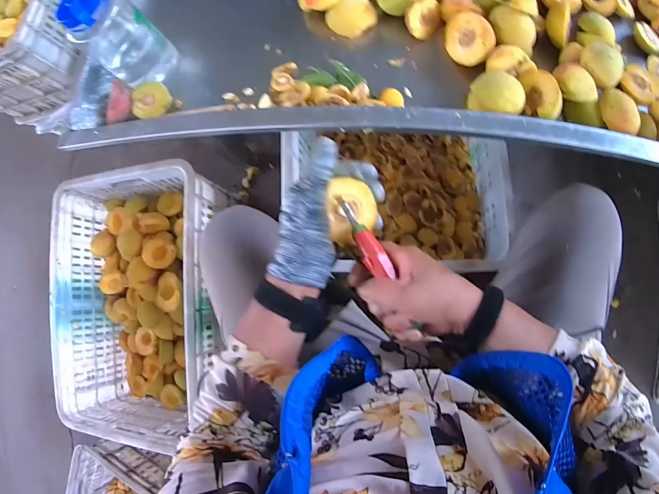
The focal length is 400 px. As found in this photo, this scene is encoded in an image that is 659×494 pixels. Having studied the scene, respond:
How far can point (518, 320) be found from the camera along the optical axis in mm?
311

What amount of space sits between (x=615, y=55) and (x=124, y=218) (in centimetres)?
94.1

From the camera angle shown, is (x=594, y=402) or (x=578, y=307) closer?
(x=594, y=402)

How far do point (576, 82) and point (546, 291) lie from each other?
257 millimetres

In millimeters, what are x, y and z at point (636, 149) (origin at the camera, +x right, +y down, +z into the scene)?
(390, -123, 373)

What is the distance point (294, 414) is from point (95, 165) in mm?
1049

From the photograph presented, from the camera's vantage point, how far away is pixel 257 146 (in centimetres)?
90.8

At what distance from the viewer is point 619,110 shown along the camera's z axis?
37.8 cm

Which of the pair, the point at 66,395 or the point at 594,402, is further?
the point at 66,395

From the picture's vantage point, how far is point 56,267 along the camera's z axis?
666 millimetres

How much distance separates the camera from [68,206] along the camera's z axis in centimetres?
71.0

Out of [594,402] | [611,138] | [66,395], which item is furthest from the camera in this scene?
[66,395]

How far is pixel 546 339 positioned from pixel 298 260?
0.231 meters

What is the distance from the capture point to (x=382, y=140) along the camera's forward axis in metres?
0.795

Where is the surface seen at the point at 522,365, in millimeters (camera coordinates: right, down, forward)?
(168, 98, 299)

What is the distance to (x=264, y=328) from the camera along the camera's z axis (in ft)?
1.136

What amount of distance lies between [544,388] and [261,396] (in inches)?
9.78

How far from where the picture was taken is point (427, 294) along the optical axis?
0.326 meters

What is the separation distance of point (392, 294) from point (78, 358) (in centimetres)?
72.4

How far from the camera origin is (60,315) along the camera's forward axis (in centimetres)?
67.3

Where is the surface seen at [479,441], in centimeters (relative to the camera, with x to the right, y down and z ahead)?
(11.1, 13.6, 24.4)

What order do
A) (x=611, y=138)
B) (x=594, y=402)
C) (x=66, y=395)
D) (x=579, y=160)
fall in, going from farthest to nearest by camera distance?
(x=579, y=160), (x=66, y=395), (x=611, y=138), (x=594, y=402)

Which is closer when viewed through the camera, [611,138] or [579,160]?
[611,138]
